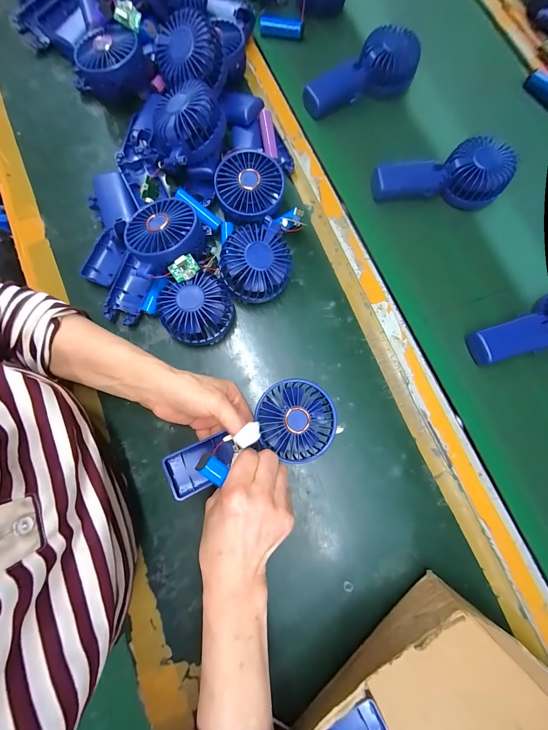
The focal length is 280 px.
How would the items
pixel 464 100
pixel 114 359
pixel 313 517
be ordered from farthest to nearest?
1. pixel 464 100
2. pixel 313 517
3. pixel 114 359

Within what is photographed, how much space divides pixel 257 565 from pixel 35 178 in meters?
0.577

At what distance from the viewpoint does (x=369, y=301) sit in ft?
1.190

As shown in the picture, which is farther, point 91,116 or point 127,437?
point 91,116

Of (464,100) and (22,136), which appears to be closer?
(22,136)

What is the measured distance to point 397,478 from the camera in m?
0.325

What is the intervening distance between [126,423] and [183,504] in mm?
116

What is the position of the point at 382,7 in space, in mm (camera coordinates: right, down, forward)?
(217, -717, 565)

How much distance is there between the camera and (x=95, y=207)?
382mm

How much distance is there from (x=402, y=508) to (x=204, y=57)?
1.983 feet

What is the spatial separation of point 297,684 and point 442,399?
0.337m

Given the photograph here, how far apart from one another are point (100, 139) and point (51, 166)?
0.082m

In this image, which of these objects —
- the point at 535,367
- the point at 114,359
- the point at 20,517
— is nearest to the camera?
the point at 20,517

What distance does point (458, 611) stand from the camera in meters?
0.247

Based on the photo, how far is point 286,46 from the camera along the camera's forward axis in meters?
0.474

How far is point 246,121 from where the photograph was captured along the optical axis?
0.390 m

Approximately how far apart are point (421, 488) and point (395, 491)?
0.030m

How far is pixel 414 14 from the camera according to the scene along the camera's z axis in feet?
1.803

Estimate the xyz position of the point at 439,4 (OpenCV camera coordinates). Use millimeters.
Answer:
(309, -673, 526)

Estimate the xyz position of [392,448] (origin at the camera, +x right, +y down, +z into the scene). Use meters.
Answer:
(0.143, 0.100, 0.333)

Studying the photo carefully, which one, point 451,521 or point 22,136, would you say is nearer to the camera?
point 451,521

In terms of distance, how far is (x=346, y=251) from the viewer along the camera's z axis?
376mm

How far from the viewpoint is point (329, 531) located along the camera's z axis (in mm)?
316
